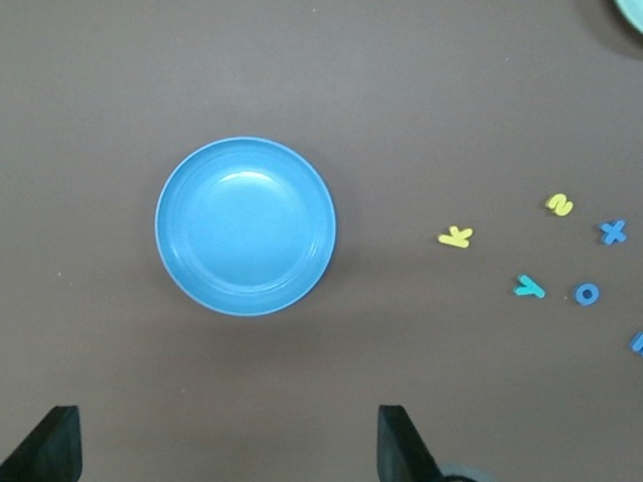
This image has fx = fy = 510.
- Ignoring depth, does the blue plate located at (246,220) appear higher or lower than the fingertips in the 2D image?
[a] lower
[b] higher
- [b]
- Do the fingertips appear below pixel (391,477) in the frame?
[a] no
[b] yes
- [a]
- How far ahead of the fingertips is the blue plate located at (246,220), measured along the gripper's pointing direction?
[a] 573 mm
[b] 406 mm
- [b]
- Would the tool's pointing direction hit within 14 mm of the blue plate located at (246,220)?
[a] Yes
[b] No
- [b]
